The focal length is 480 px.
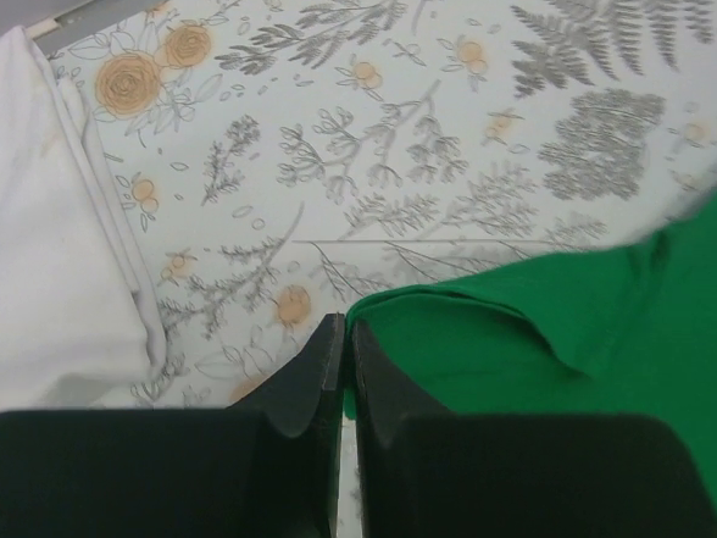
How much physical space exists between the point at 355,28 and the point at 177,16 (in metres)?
0.106

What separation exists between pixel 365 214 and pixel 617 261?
127 mm

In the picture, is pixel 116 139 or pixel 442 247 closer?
pixel 442 247

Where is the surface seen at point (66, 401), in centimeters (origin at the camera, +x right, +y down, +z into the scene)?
(-14.5, 6.6, 23.3)

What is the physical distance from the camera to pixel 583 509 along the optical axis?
0.030 meters

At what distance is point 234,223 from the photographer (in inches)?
10.08

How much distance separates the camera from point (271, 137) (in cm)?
26.1

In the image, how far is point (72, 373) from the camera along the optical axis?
0.747 ft

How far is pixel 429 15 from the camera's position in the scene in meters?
0.264

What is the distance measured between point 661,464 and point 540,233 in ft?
0.743

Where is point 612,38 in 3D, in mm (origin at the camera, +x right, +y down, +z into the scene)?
(136, -123, 255)

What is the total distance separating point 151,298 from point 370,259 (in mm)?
117

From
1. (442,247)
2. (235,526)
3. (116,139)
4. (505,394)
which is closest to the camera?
(235,526)

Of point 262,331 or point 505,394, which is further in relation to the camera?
point 262,331

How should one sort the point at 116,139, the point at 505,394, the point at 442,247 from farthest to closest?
the point at 116,139, the point at 442,247, the point at 505,394

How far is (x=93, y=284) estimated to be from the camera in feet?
0.772

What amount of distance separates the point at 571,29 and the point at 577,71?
24 millimetres

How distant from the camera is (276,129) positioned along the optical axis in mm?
262

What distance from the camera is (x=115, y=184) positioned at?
10.37 inches

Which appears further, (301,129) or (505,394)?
(301,129)

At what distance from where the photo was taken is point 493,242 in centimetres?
24.5

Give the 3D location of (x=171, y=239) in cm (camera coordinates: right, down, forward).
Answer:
(-10.2, -1.6, 25.7)

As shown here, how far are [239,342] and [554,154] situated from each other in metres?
0.190
